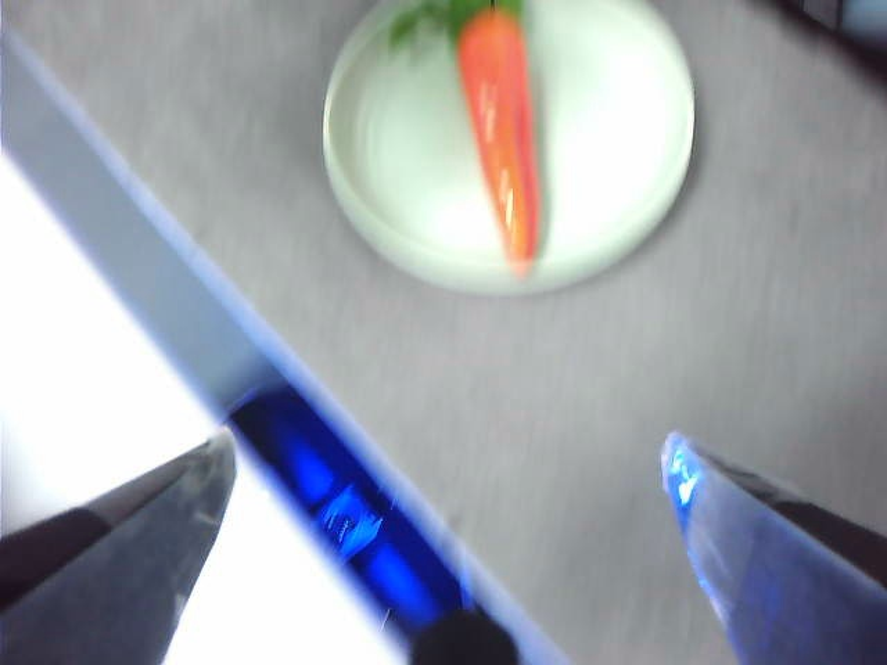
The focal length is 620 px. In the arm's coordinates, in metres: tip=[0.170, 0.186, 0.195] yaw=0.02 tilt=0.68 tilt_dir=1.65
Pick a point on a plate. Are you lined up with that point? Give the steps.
Plate: at (611, 82)
Going straight down, the gripper lands at: (469, 496)
Gap right in the picture: about 0.082 m
Gap up in the picture: about 0.232 m
Picture right, in the arm's axes = (cos(yaw), sin(yaw)) = (cos(0.02), sin(0.02)) = (1.000, 0.020)
Picture up, in the arm's axes = (-sin(yaw), cos(yaw)) = (-0.020, 1.000)
Move = gap right * picture right + gap up * picture up = 0.082 * (1.000, 0.020) + 0.232 * (-0.020, 1.000) = (0.077, 0.234) m
Goal = tip + move = (0.170, 0.186) + (0.077, 0.234) = (0.247, 0.420) m
Distance to move = sqrt(0.077^2 + 0.234^2) = 0.246 m
Lined up (within 0.02 m)? 0.246 >= 0.02, so no
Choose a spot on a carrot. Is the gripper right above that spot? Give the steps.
Carrot: at (485, 27)
Going straight down, the gripper lands at: (469, 496)
Gap right in the picture: about 0.009 m
Gap up in the picture: about 0.246 m
Picture right, in the arm's axes = (cos(yaw), sin(yaw)) = (cos(0.02), sin(0.02)) = (1.000, 0.020)
Picture up, in the arm's axes = (-sin(yaw), cos(yaw)) = (-0.020, 1.000)
Move = gap right * picture right + gap up * picture up = 0.009 * (1.000, 0.020) + 0.246 * (-0.020, 1.000) = (0.004, 0.246) m
Goal = tip + move = (0.170, 0.186) + (0.004, 0.246) = (0.174, 0.432) m
Distance to move = sqrt(0.004^2 + 0.246^2) = 0.246 m
Lined up (within 0.02 m)? 0.246 >= 0.02, so no
